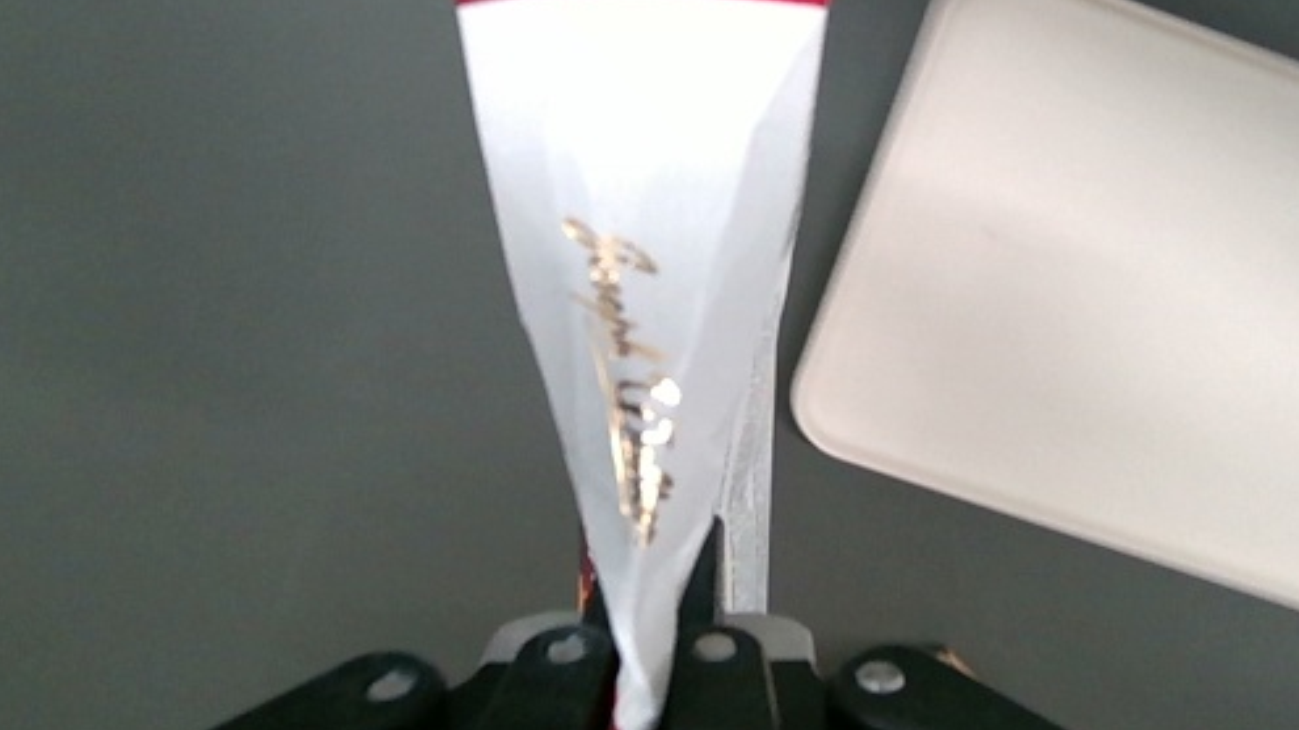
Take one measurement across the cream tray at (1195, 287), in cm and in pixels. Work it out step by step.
True size ≈ 27.0 cm
Edges: (1117, 549), (1293, 63)
Size in pixels = √((1293 - 1117)² + (549 - 63)²) = 517 px
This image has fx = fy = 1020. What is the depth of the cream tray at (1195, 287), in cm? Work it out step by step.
Depth = focal length · true size / size in pixels = 1020 · 27.0 / 517 = 53.3 cm
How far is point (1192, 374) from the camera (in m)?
0.534
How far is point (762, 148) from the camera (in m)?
0.118
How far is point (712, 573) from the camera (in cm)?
14.0
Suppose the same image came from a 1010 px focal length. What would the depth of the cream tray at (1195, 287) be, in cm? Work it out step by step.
Depth = focal length · true size / size in pixels = 1010 · 27.0 / 517 = 52.7 cm
